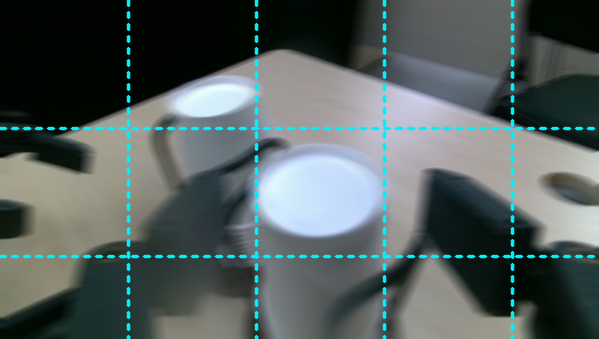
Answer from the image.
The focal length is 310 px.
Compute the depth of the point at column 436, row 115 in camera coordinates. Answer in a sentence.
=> From where the picture was taken, the point at column 436, row 115 is about 436 millimetres away.
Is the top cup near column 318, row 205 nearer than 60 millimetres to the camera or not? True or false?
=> false
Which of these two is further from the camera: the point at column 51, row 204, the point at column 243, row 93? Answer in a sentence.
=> Of the point at column 51, row 204 and the point at column 243, row 93, the more remote from the camera is the point at column 51, row 204.
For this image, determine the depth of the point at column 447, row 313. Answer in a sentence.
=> From where the picture was taken, the point at column 447, row 313 is about 231 millimetres away.
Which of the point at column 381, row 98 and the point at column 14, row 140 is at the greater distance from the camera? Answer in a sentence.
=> Between the point at column 381, row 98 and the point at column 14, row 140, the more distant from the lens is the point at column 381, row 98.
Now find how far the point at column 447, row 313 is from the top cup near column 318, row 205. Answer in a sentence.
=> The Euclidean distance from the top cup near column 318, row 205 to the point at column 447, row 313 measures 173 millimetres.
